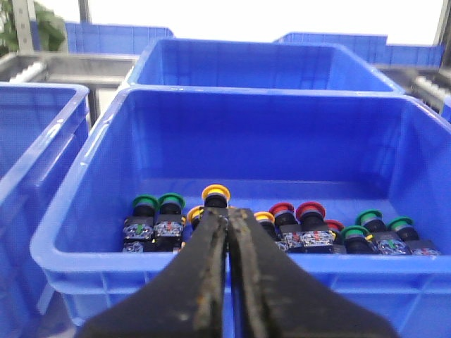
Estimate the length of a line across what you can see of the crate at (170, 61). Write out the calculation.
Real size ≈ 43.0 cm
Edges: (138, 61), (375, 69)
Size in pixels = sqrt((375 - 138)^2 + (69 - 61)^2) = 237 px
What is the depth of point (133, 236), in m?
0.423
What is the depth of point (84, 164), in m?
0.322
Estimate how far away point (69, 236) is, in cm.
27.6
